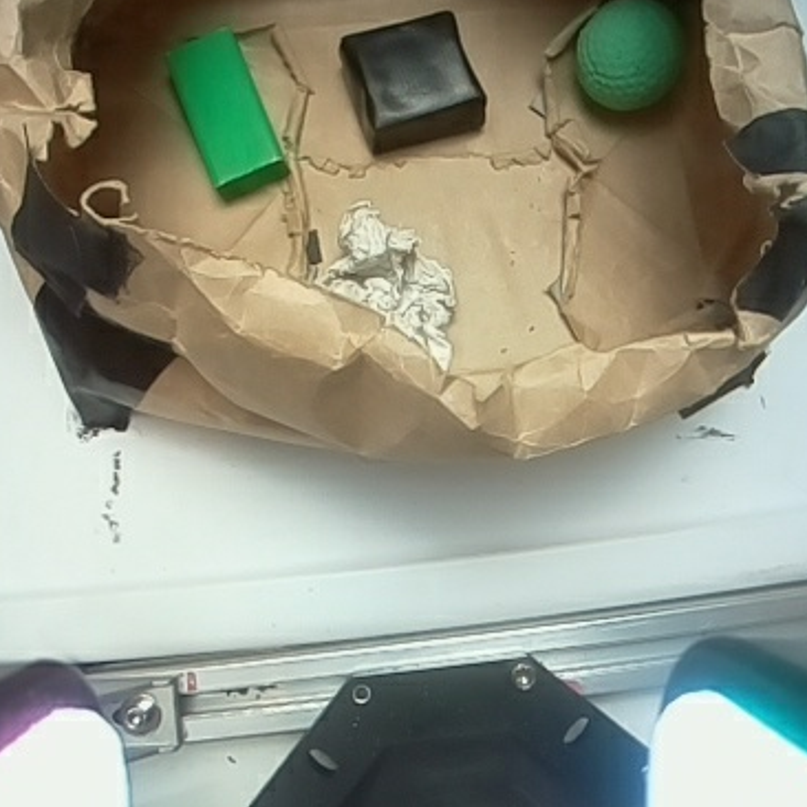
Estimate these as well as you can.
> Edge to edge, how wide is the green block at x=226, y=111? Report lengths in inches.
1.2 inches
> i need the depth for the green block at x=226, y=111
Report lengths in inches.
11.3 inches
